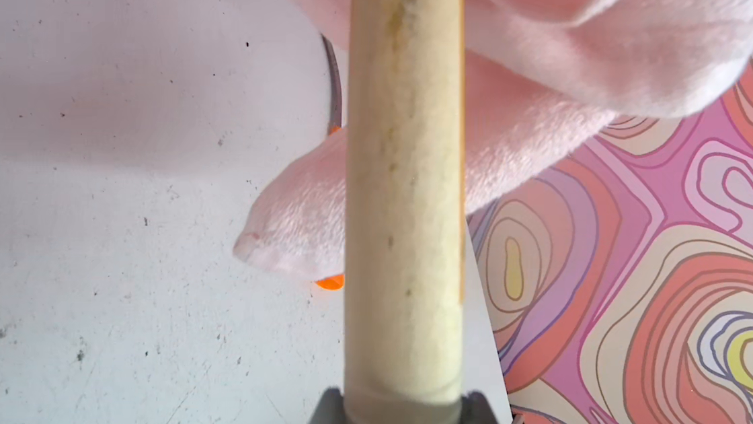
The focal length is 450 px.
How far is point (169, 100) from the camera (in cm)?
27.5
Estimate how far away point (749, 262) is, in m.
0.613
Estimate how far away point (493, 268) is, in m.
0.767
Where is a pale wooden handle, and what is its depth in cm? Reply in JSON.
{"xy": [404, 241], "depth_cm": 8.2}
